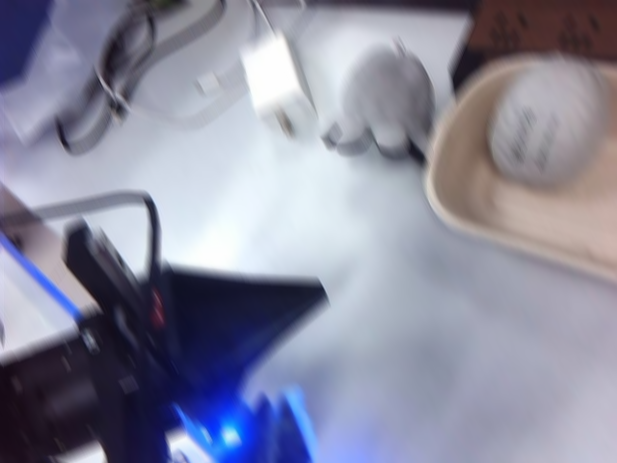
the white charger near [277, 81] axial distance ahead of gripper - 30.2 centimetres
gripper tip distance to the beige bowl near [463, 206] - 22.2 centimetres
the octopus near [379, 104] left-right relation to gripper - right
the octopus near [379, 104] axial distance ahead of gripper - 21.3 centimetres
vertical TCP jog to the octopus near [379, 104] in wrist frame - up: 0.6 centimetres
